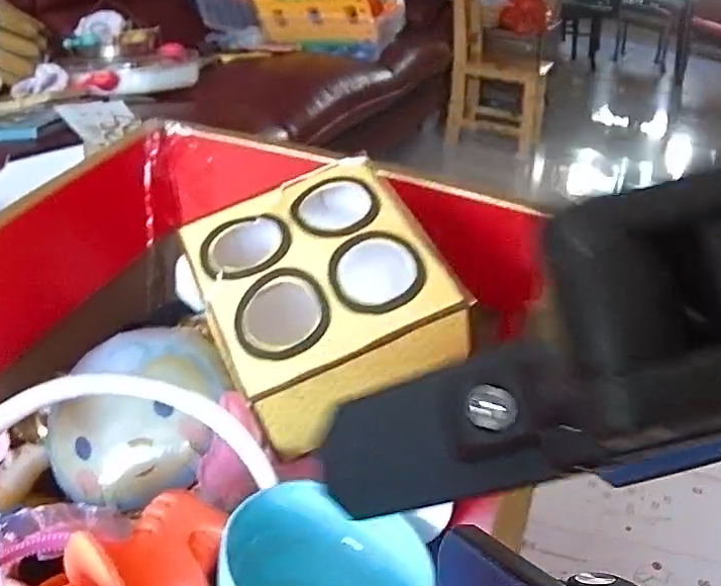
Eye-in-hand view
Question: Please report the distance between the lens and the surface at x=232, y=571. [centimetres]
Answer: Approximately 23.3 cm.

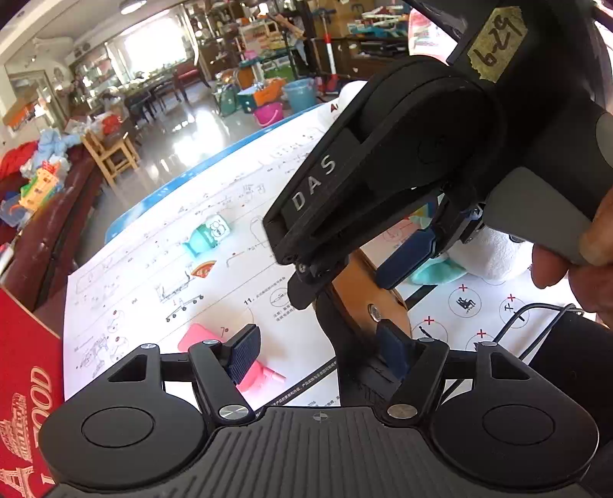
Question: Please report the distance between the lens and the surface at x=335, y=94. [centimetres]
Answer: Approximately 198.3 cm.

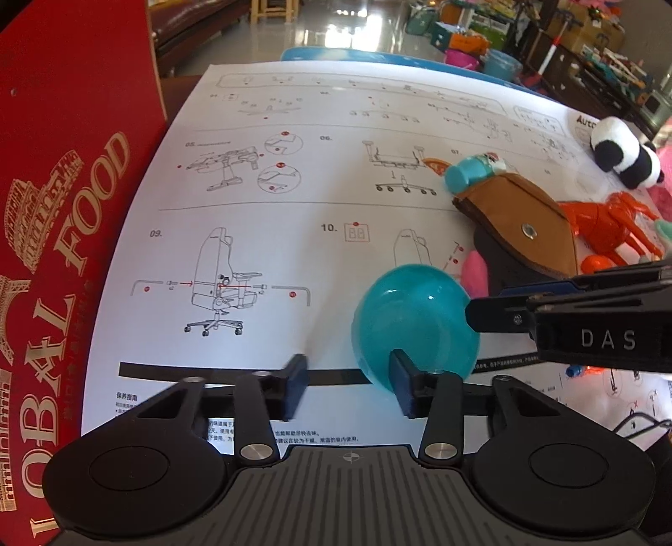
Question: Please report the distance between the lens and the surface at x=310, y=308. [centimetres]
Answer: Approximately 19.1 cm.

